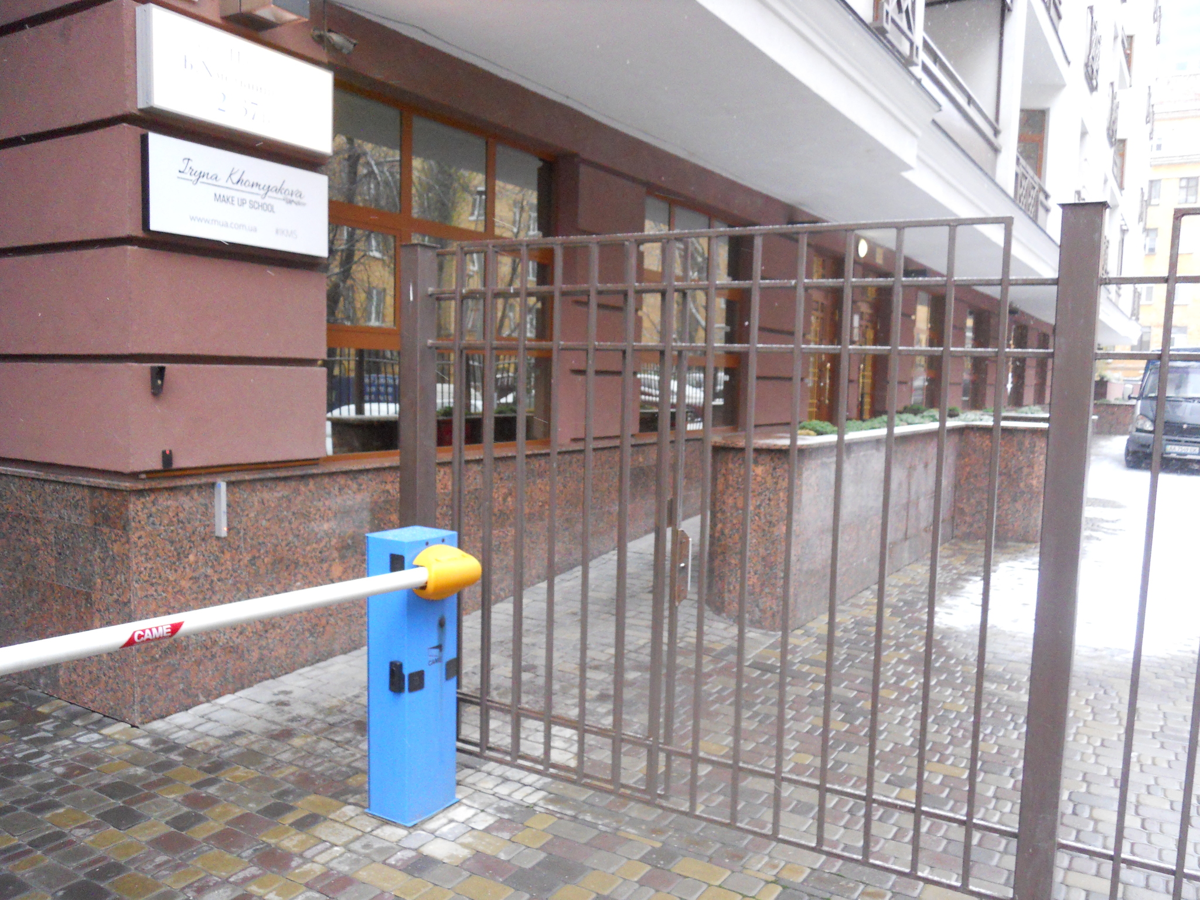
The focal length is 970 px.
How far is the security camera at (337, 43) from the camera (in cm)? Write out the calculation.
Endpoints: (311, 33), (355, 48)
True size ~ 24.0 cm
Apparent size = sqrt((355 - 311)**2 + (48 - 33)**2) = 46 px
Distance from the camera = focal length * true size / apparent size = 970 * 24.0 / 46 = 506.1 cm
